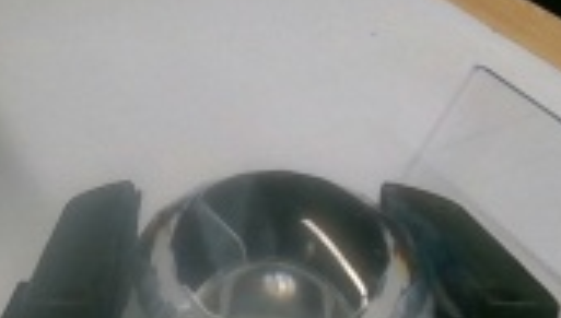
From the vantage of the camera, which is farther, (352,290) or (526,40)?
(526,40)

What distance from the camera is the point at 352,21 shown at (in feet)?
1.630

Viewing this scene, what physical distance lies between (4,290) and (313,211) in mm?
226

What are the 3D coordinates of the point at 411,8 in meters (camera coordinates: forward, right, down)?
(0.525, 0.090, -0.105)

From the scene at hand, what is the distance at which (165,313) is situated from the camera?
80mm

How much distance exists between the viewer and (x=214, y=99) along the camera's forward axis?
0.405 metres

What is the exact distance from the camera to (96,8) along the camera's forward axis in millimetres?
464

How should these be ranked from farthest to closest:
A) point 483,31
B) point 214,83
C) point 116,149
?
point 483,31, point 214,83, point 116,149

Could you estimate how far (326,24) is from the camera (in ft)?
1.606

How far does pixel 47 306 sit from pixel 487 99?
238mm

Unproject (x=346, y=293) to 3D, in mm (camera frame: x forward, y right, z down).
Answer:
(82, 7, 16)

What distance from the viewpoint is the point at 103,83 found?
15.77 inches

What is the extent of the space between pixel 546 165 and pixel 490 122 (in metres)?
0.026

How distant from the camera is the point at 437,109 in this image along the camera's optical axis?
0.429 metres

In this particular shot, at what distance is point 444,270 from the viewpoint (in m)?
0.083
